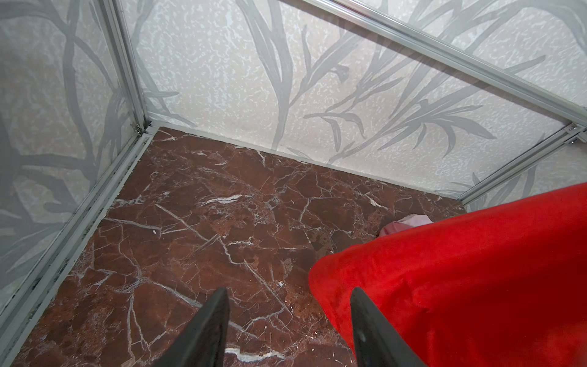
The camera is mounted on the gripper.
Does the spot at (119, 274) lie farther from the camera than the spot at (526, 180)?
no
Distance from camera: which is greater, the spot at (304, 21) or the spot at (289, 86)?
the spot at (289, 86)
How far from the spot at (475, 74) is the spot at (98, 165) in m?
roughly 0.910m
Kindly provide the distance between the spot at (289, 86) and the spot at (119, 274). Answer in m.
roughly 0.523m
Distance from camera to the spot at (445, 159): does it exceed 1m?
no
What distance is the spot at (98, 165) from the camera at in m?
roughly 0.487m
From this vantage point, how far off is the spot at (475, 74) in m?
roughly 0.479m
